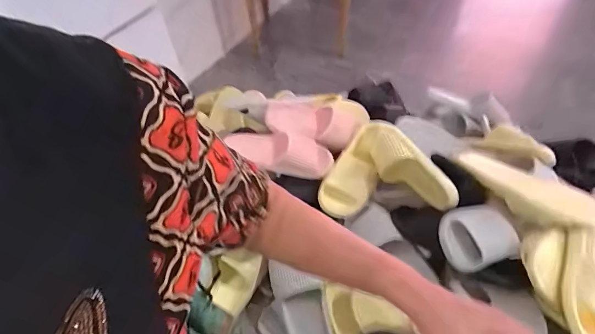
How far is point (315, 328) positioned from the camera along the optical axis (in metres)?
0.759

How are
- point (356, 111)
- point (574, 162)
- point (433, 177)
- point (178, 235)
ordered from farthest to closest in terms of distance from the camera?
point (574, 162) > point (356, 111) > point (433, 177) > point (178, 235)

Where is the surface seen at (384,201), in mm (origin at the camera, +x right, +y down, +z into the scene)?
(220, 89, 889)

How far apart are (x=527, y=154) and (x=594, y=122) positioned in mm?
1032

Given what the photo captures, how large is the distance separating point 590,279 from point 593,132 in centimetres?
126.5

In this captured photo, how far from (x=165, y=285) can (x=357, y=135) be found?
68.1cm

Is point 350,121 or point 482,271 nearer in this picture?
point 482,271

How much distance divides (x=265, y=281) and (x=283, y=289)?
9.7cm

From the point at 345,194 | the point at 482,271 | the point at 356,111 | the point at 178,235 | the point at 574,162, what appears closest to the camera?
the point at 178,235

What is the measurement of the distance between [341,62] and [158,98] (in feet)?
5.238

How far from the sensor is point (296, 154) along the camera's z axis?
853 millimetres

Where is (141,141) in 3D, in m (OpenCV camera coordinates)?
(-0.095, -0.016, 0.213)

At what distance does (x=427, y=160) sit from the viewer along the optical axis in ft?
2.447

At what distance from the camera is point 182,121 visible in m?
0.235

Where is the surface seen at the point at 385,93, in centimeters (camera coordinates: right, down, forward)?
(27.4, -22.9, 108.4)

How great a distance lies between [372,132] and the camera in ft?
2.741

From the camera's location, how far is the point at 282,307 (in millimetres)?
783

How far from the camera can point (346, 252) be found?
35.4cm

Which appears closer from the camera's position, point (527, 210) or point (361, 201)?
point (527, 210)

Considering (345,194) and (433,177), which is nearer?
(433,177)

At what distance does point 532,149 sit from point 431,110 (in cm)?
44.0

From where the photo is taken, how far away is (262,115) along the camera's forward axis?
87.4 cm

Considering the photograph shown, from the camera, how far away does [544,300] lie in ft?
1.927
